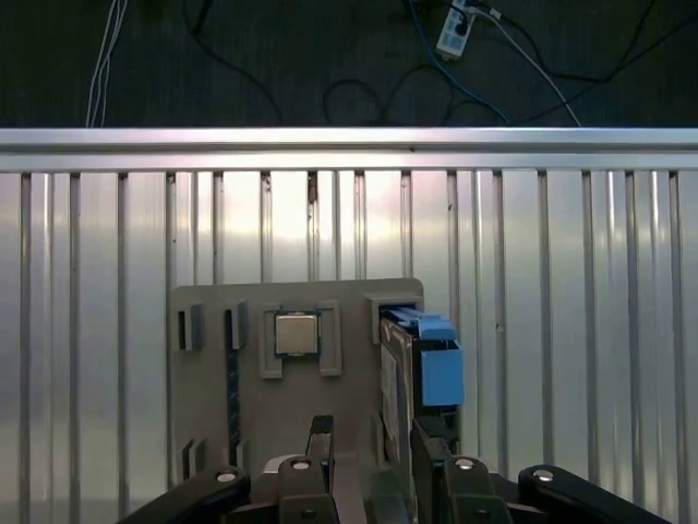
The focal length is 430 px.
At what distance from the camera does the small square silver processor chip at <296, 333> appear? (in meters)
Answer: 0.342 m
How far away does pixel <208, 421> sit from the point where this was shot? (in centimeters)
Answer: 35.0 cm
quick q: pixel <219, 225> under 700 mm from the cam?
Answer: Yes
